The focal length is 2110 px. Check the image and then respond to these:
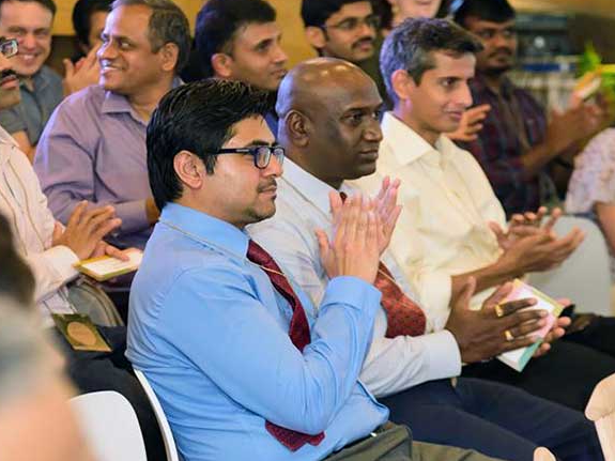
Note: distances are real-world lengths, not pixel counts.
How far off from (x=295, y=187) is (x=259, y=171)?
0.86 metres

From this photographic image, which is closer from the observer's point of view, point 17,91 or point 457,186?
point 17,91

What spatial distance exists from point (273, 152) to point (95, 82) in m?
2.94

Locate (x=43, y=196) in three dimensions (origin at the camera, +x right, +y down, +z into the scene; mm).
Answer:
(-664, -86, 5283)

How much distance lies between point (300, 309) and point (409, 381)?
2.51 feet

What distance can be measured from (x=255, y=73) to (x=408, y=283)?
1840mm

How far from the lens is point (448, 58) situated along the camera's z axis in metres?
6.00

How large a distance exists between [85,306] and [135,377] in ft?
2.79

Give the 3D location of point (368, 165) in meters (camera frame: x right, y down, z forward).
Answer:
(0.14, -0.15, 4.98)

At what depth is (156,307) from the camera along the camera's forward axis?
11.8 feet

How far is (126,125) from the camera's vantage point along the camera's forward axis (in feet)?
19.8

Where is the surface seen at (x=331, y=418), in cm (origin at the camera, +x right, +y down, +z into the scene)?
(4, 32, 363)

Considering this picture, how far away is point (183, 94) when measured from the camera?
395cm

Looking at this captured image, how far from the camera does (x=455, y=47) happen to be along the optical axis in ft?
19.7

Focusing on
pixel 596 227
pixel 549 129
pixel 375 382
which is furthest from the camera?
pixel 549 129

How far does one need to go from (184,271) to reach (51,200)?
2.31 metres

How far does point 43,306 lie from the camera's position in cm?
477

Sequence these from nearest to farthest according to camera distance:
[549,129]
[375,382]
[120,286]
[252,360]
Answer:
[252,360] < [375,382] < [120,286] < [549,129]

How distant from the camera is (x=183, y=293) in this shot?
11.6ft

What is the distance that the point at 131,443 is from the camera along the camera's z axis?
3516 mm

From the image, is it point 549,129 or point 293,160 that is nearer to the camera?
point 293,160

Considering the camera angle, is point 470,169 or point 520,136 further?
point 520,136

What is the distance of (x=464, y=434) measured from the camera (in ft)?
14.9
